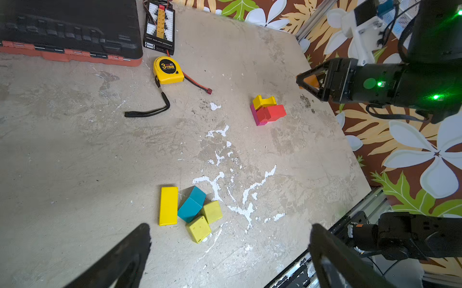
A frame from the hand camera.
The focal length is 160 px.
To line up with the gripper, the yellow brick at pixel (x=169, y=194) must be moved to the right in this image.
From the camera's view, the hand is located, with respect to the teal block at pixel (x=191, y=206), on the right.
